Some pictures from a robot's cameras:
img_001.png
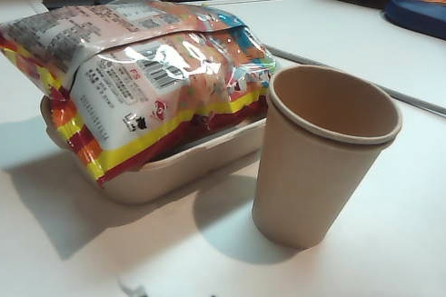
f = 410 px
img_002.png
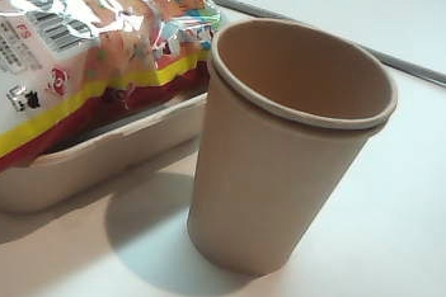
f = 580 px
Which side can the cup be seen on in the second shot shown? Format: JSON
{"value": "right"}
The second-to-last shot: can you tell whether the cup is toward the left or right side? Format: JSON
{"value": "right"}
